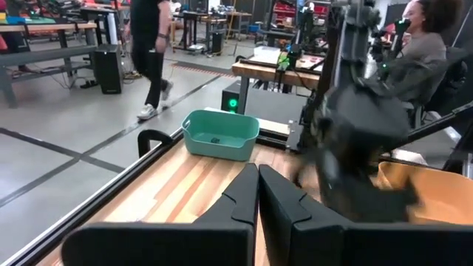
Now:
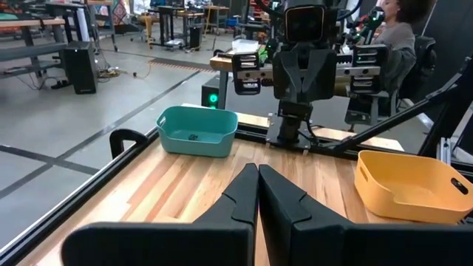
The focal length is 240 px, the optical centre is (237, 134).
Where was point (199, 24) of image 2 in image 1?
[221, 29]
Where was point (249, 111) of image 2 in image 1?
[269, 118]
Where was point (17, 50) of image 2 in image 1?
[53, 52]
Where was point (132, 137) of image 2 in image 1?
[159, 137]
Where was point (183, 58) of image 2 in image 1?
[205, 62]
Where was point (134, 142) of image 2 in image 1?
[160, 142]
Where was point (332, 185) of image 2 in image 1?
hidden
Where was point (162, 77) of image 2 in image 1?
[183, 81]
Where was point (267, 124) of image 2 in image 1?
[288, 131]
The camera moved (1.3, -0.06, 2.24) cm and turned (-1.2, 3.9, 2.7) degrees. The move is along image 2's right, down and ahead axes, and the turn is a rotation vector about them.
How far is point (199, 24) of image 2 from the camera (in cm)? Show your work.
In image 1: (221, 29)
Lens distortion: small
Corrected for the turn = (221, 29) rotated by (1.2, -3.9, -2.7) degrees = (199, 23)
Parallax in y = 23 − 24 = -1 px, too small to triangulate
Estimated depth ≈ 547.5 cm
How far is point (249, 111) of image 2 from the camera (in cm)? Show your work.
In image 1: (269, 118)
Lens distortion: small
Corrected for the turn = (269, 118) rotated by (1.2, -3.9, -2.7) degrees = (252, 112)
Parallax in x = 252 − 249 = 3 px, too small to triangulate
Estimated depth ≈ 171.2 cm
